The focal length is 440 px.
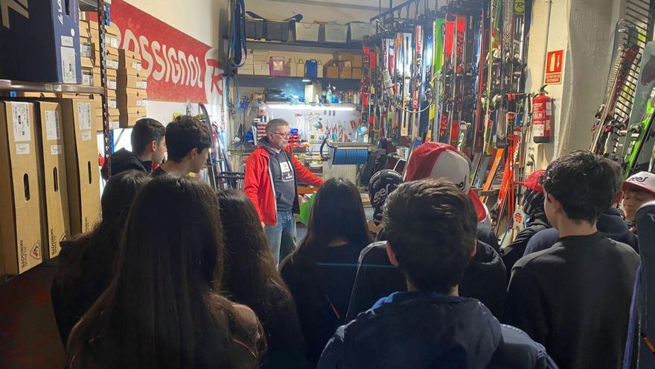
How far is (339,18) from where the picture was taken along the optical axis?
8352 mm

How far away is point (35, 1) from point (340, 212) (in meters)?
1.34

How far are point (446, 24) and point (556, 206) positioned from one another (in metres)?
3.89

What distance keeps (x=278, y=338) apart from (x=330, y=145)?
4524 mm

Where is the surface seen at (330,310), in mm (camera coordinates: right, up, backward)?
(10, -499, -1750)

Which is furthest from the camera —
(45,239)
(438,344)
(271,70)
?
(271,70)

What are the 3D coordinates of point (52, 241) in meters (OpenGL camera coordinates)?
(-1.00, -0.20, -1.60)

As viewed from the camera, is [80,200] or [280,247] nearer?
[80,200]

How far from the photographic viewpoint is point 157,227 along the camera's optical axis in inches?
38.2

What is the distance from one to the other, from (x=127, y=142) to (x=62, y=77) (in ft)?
5.63

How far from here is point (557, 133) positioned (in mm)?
3246

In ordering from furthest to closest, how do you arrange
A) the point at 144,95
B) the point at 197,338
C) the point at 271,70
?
the point at 271,70 > the point at 144,95 > the point at 197,338

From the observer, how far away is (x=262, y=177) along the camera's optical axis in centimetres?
375

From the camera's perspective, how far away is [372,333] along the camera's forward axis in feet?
2.82

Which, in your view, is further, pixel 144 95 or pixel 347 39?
pixel 347 39

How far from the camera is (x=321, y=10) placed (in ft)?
27.0

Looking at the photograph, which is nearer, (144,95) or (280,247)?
(144,95)

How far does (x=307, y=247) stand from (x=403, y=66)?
497 cm

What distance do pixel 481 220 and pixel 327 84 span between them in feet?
21.7

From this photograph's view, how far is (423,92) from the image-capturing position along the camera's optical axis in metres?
5.69

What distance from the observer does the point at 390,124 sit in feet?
22.1

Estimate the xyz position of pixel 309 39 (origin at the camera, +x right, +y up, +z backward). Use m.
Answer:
(-0.31, 2.51, -7.61)

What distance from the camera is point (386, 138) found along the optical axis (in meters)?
6.84
